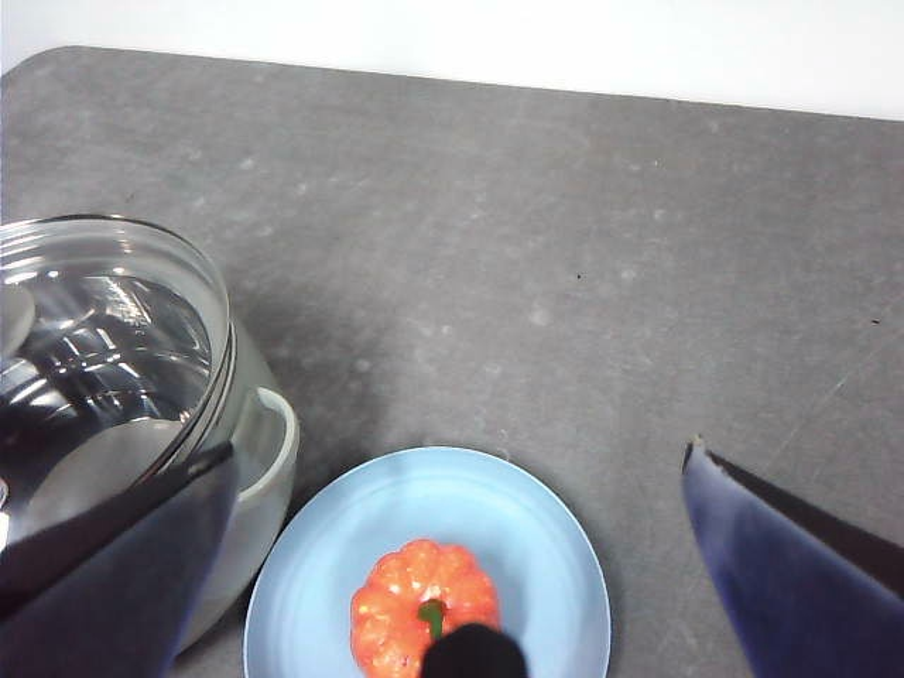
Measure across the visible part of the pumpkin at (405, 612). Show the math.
True size ≈ 7.4 cm
Edge pixels: (352, 648), (478, 565)
Size in the image = √((478 - 352)² + (648 - 565)²) = 151 px
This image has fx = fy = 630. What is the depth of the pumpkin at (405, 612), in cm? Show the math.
Distance from the camera = focal length × true size / size in the image = 630 × 7.4 / 151 = 30.9 cm
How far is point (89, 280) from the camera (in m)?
0.396
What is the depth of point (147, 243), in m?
0.385
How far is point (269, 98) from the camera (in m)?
0.749
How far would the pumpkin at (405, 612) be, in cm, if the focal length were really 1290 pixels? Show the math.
Distance from the camera = focal length × true size / size in the image = 1290 × 7.4 / 151 = 63.2 cm
